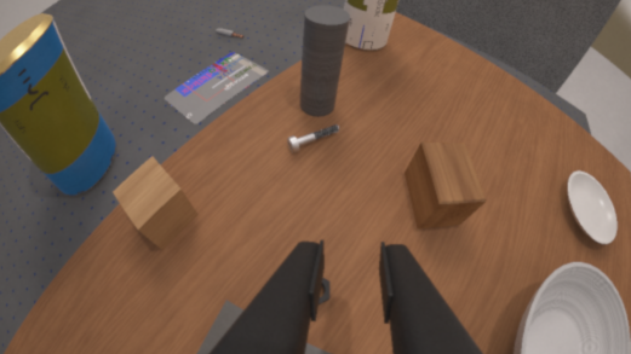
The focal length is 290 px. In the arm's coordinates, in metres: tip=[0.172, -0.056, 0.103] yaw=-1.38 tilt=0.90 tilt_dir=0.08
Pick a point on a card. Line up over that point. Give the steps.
Card: pixel (214, 86)
Spot straight below the gripper: (332, 290)
Gap right in the image ≈ -0.117 m
Gap up in the image ≈ 0.156 m
Image right, in the arm's axes = (cos(yaw), sin(yaw)) = (cos(-1.38), sin(-1.38)) = (0.190, -0.982)
Image up, in the arm's axes = (-sin(yaw), cos(yaw)) = (0.982, 0.190)
Move = gap right × image right + gap up × image up = -0.117 × (0.190, -0.982) + 0.156 × (0.982, 0.190) = (0.131, 0.145) m
New position = tip + move = (0.172, -0.056) + (0.131, 0.145) = (0.303, 0.089) m
Distance to move = √(0.131² + 0.145²) = 0.195 m
Already lined up (within 0.02 m)? 0.195 ≥ 0.02, so no
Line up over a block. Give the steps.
Block: pixel (442, 185)
Spot straight below the gripper: (332, 290)
Gap right in the image ≈ 0.056 m
Gap up in the image ≈ 0.055 m
Image right, in the arm's axes = (cos(yaw), sin(yaw)) = (cos(-1.38), sin(-1.38)) = (0.190, -0.982)
Image up, in the arm's axes = (-sin(yaw), cos(yaw)) = (0.982, 0.190)
Move = gap right × image right + gap up × image up = 0.056 × (0.190, -0.982) + 0.055 × (0.982, 0.190) = (0.065, -0.045) m
New position = tip + move = (0.172, -0.056) + (0.065, -0.045) = (0.237, -0.101) m
Distance to move = √(0.065² + (-0.045)²) = 0.079 m
Already lined up (within 0.02 m)? 0.079 ≥ 0.02, so no
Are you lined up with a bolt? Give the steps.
Bolt: pixel (310, 138)
Spot straight below the gripper: (332, 290)
Gap right in the image ≈ -0.023 m
Gap up in the image ≈ 0.102 m
Image right, in the arm's axes = (cos(yaw), sin(yaw)) = (cos(-1.38), sin(-1.38)) = (0.190, -0.982)
Image up, in the arm's axes = (-sin(yaw), cos(yaw)) = (0.982, 0.190)
Move = gap right × image right + gap up × image up = -0.023 × (0.190, -0.982) + 0.102 × (0.982, 0.190) = (0.096, 0.042) m
New position = tip + move = (0.172, -0.056) + (0.096, 0.042) = (0.268, -0.014) m
Distance to move = √(0.096² + 0.042²) = 0.105 m
Lined up (within 0.02 m)? 0.105 ≥ 0.02, so no
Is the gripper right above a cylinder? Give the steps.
Cylinder: pixel (322, 58)
Spot straight below the gripper: (332, 290)
Gap right in the image ≈ -0.021 m
Gap up in the image ≈ 0.131 m
Image right, in the arm's axes = (cos(yaw), sin(yaw)) = (cos(-1.38), sin(-1.38)) = (0.190, -0.982)
Image up, in the arm's axes = (-sin(yaw), cos(yaw)) = (0.982, 0.190)
Move = gap right × image right + gap up × image up = -0.021 × (0.190, -0.982) + 0.131 × (0.982, 0.190) = (0.125, 0.046) m
New position = tip + move = (0.172, -0.056) + (0.125, 0.046) = (0.297, -0.010) m
Distance to move = √(0.125² + 0.046²) = 0.133 m
Lined up (within 0.02 m)? 0.133 ≥ 0.02, so no
